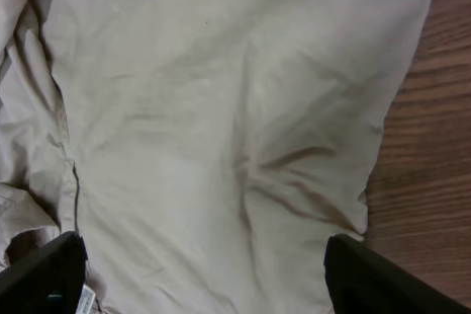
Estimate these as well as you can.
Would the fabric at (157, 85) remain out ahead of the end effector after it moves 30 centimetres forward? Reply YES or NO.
NO

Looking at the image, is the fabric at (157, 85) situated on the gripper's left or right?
left

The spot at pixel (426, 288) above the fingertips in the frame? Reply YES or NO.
NO

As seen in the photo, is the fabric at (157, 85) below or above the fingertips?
above

